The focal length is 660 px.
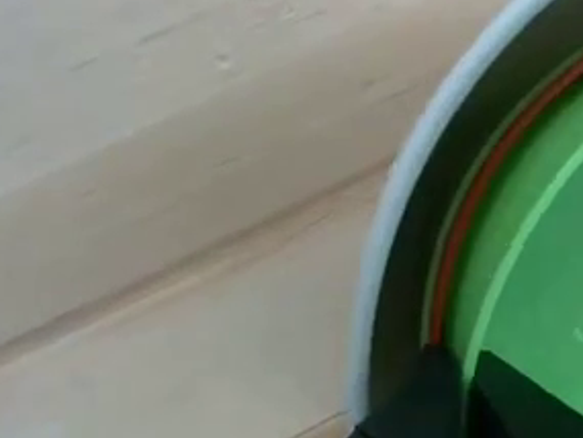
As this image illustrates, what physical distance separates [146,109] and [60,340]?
0.06 meters

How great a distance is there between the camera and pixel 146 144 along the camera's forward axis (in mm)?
160

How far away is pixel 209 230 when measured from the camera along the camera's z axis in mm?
165

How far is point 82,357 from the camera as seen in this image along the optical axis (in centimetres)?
16.8

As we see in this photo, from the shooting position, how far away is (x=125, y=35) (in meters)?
0.16

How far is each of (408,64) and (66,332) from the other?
0.342 feet

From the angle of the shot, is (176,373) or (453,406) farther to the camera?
(176,373)

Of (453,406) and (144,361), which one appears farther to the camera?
(144,361)

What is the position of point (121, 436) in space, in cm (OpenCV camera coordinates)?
(-4.2, 5.5, 17.2)

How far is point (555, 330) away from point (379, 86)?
0.07 meters

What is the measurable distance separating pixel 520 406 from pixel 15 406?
132 millimetres

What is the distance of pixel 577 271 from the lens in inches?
5.40

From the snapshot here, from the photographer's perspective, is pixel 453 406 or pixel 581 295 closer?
pixel 453 406

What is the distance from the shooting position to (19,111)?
0.516ft

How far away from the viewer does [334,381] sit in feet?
0.57

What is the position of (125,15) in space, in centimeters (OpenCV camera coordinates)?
(-3.5, -4.4, 15.6)

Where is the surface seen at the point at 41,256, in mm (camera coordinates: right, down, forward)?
(-56, 9, 163)

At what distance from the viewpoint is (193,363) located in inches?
6.69

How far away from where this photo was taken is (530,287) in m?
0.14

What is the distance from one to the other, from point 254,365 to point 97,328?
39 mm

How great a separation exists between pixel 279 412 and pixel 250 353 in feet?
0.06
